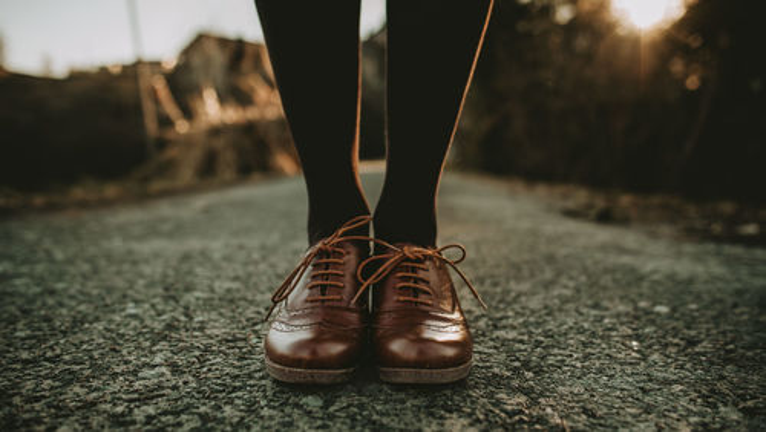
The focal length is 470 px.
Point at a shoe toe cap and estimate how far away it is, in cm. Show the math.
Pixel: (313, 348)
Edge pixels: (265, 346), (360, 350)
Apparent size = √((360 − 265)² + (350 − 346)²) = 95 px
Physical size ≈ 9.0 cm
Depth = focal length × physical size / apparent size = 470 × 9.0 / 95 = 44.5 cm
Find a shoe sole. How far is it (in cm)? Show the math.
Pixel: (425, 376)
Edge pixels: (380, 377), (468, 374)
Apparent size = √((468 − 380)² + (377 − 374)²) = 88 px
Physical size ≈ 8.3 cm
Depth = focal length × physical size / apparent size = 470 × 8.3 / 88 = 44.3 cm
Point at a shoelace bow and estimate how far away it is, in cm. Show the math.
Pixel: (411, 262)
Edge pixels: (357, 268), (466, 276)
Apparent size = √((466 − 357)² + (276 − 268)²) = 109 px
Physical size ≈ 12.0 cm
Depth = focal length × physical size / apparent size = 470 × 12.0 / 109 = 51.7 cm
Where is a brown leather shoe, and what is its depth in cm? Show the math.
Pixel: (320, 313)
Edge pixels: (297, 382), (351, 219)
Apparent size = √((351 − 297)² + (382 − 219)²) = 172 px
Physical size ≈ 17.4 cm
Depth = focal length × physical size / apparent size = 470 × 17.4 / 172 = 47.5 cm
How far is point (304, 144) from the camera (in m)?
0.53
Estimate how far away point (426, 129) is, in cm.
51.7
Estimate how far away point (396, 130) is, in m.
0.53
